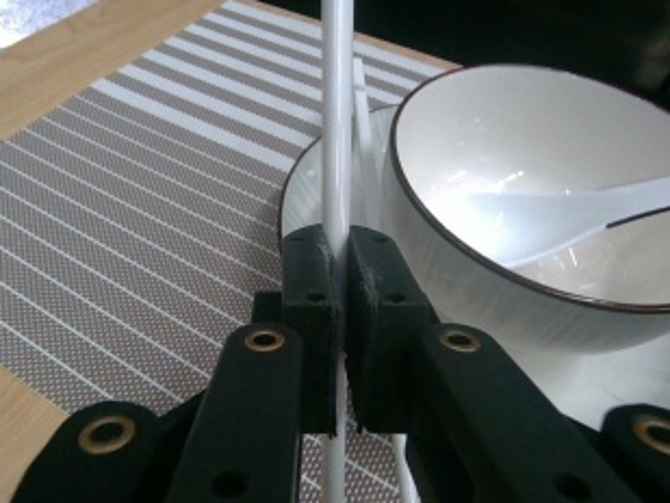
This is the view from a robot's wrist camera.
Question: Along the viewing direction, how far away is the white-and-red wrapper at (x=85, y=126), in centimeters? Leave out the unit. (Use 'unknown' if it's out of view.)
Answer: unknown

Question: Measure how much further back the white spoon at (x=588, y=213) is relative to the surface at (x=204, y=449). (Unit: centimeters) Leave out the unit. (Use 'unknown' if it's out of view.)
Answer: 12.4

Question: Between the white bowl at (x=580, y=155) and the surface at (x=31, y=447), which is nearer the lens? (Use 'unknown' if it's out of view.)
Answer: surface at (x=31, y=447)

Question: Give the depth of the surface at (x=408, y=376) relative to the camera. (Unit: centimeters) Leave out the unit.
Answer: 7.8

